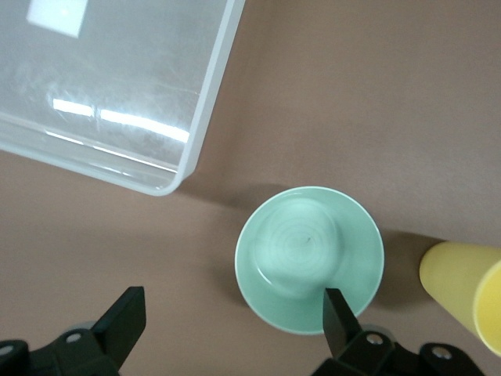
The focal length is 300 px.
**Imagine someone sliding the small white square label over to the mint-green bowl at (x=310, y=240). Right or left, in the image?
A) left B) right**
B)

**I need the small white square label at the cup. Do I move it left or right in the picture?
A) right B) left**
A)

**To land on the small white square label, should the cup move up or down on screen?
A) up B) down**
A)

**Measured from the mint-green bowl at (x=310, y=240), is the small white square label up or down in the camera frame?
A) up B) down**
A)

